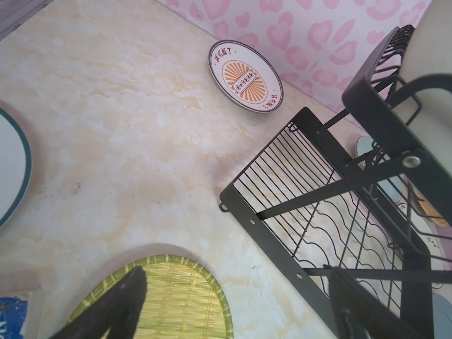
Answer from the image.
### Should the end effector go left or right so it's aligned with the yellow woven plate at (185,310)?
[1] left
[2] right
1

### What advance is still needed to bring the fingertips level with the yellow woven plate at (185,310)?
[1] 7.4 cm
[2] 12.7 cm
1

